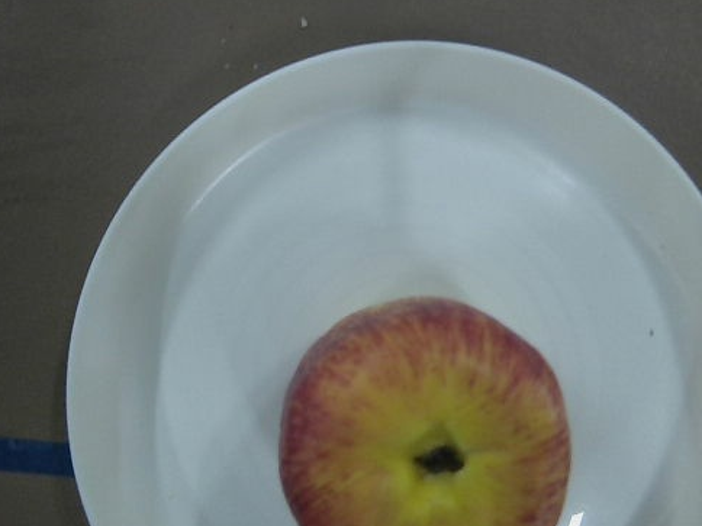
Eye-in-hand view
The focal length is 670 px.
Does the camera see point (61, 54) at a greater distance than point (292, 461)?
yes

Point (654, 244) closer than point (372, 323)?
no

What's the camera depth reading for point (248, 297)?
Along the camera's viewing axis, point (248, 297) is 7.5 inches out.

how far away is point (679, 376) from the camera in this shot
By my estimate, point (679, 376) is 7.5 inches from the camera.

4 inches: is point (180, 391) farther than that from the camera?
yes

